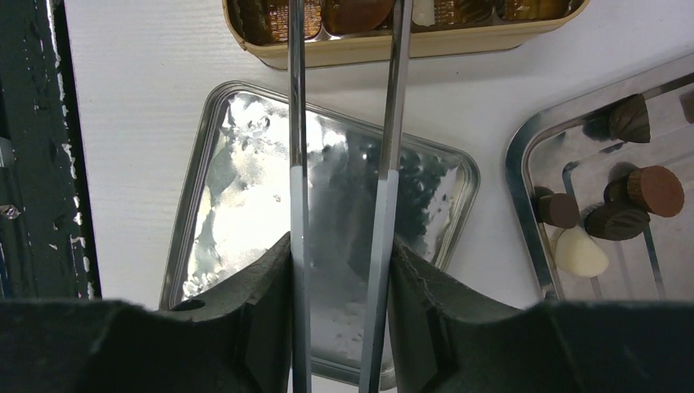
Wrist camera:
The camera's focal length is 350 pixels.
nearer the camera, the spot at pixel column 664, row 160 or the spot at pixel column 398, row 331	The spot at pixel column 398, row 331
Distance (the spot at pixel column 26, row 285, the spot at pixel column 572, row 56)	41 centimeters
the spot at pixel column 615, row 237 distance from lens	24 centimeters
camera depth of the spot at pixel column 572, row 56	23 centimeters
